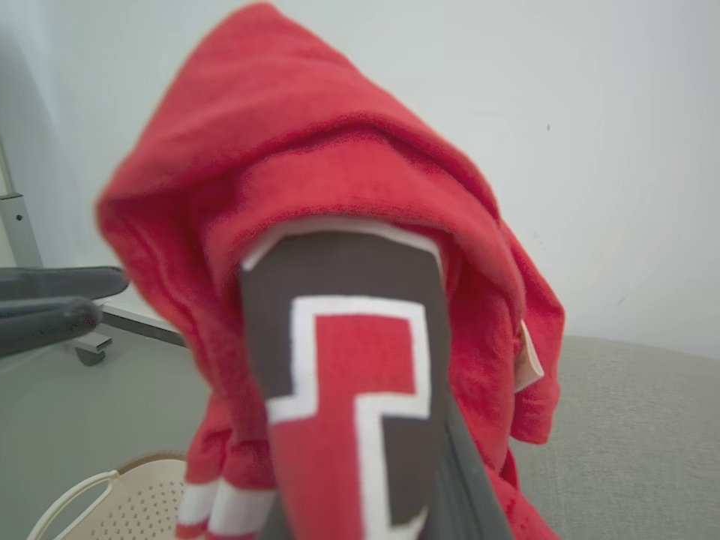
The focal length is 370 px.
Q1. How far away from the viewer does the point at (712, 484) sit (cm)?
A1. 23.0 cm

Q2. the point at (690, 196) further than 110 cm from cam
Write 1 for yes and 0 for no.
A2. 0

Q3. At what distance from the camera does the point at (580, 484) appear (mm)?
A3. 262 mm

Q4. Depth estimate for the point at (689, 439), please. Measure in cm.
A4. 27.1 cm

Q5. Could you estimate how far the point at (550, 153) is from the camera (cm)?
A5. 53.5 cm

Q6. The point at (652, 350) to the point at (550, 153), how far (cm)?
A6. 31.6 cm

